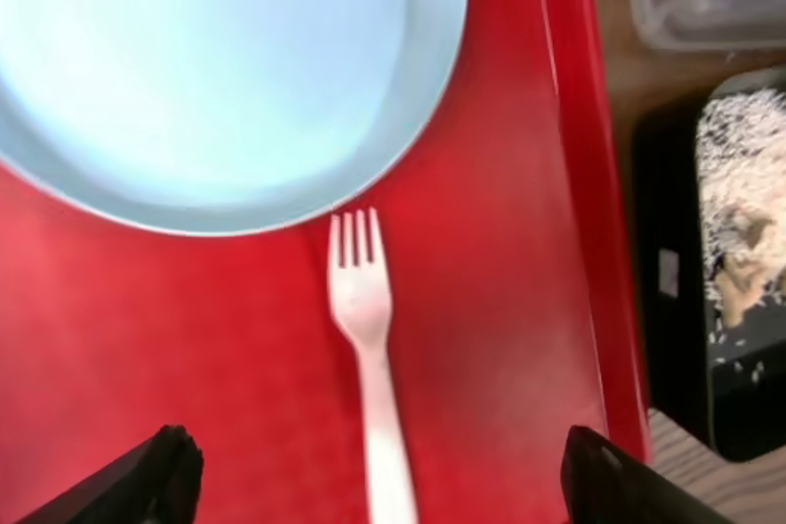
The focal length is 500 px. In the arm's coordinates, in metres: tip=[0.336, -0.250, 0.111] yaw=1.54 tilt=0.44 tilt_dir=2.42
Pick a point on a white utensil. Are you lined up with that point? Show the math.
White utensil: pixel (359, 289)
Spot straight below the gripper: (301, 324)
Error right in the image ≈ 0.023 m
Error up in the image ≈ 0.015 m
Image right, in the arm's axes = (cos(yaw), sin(yaw)) = (cos(1.54), sin(1.54)) = (0.031, 1.000)
Image up, in the arm's axes = (-sin(yaw), cos(yaw)) = (-1.000, 0.031)
Move = error right * image right + error up * image up = 0.023 * (0.031, 1.000) + 0.015 * (-1.000, 0.031) = (-0.014, 0.023) m
New position = tip + move = (0.336, -0.250) + (-0.014, 0.023) = (0.322, -0.227) m
Length of the move = sqrt((-0.014)^2 + 0.023^2) = 0.027 m
Lined up (within 0.02 m)? 0.027 >= 0.02, so no
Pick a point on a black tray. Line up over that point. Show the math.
Black tray: pixel (753, 394)
Spot straight below the gripper: (301, 324)
Error right in the image ≈ 0.262 m
Error up in the image ≈ -0.057 m
Image right, in the arm's axes = (cos(yaw), sin(yaw)) = (cos(1.54), sin(1.54)) = (0.031, 1.000)
Image up, in the arm's axes = (-sin(yaw), cos(yaw)) = (-1.000, 0.031)
Move = error right * image right + error up * image up = 0.262 * (0.031, 1.000) + (-0.057) * (-1.000, 0.031) = (0.065, 0.260) m
New position = tip + move = (0.336, -0.250) + (0.065, 0.260) = (0.401, 0.010) m
Length of the move = sqrt(0.065^2 + 0.260^2) = 0.268 m
Lined up before the move (within 0.02 m)? 0.268 >= 0.02, so no
